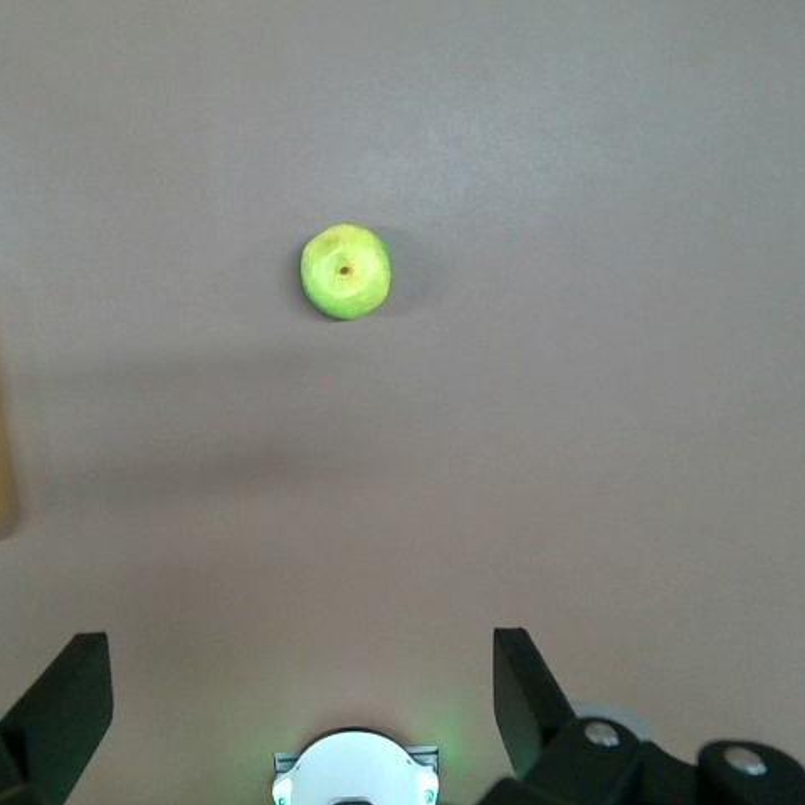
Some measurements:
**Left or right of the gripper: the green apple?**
Should be right.

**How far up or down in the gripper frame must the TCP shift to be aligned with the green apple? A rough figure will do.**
Should be 13cm up.

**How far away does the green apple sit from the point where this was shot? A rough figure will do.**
54cm or so.

